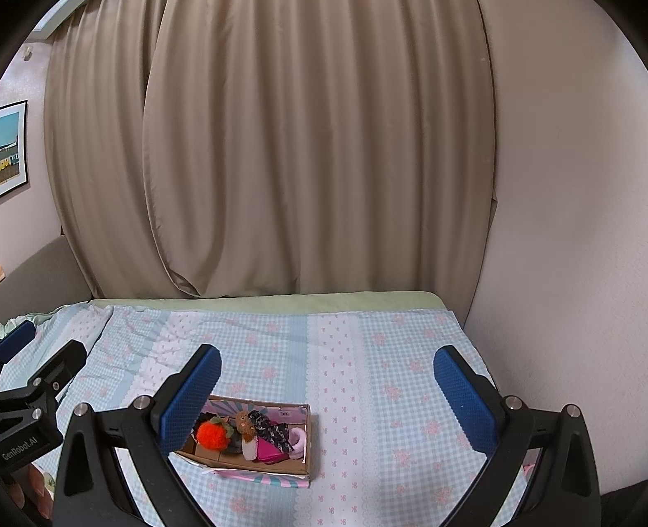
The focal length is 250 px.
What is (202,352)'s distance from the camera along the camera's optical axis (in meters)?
0.10

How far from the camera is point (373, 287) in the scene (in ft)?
3.61

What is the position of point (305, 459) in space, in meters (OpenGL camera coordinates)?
(-0.037, -0.387, -0.392)

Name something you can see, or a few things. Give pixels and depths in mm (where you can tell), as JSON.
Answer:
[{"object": "wall", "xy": [564, 200]}, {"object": "blue checked sheet", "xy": [386, 365], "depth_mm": 702}, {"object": "orange pompom", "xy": [211, 435], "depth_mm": 411}, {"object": "shallow cardboard box", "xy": [310, 431], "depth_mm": 464}, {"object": "dark patterned scrunchie", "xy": [269, 429], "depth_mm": 459}, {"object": "magenta pouch", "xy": [267, 449], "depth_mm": 442}]

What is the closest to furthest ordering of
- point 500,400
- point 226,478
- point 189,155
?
point 500,400 < point 226,478 < point 189,155

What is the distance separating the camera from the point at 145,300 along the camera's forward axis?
1000mm

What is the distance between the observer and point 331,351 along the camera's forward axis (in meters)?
0.76

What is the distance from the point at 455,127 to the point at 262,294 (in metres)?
1.01

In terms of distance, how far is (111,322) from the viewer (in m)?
0.85

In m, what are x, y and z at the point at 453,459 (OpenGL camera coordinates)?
(0.307, -0.458, -0.406)

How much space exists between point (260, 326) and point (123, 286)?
0.86m

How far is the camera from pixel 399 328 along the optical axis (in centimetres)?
83.3

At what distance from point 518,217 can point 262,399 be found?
982mm

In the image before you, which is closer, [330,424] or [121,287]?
[330,424]

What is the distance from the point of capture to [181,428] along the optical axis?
2.54 inches

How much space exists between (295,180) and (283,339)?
0.56 meters

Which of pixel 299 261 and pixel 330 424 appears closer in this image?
pixel 330 424

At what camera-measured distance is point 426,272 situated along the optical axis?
1.07m
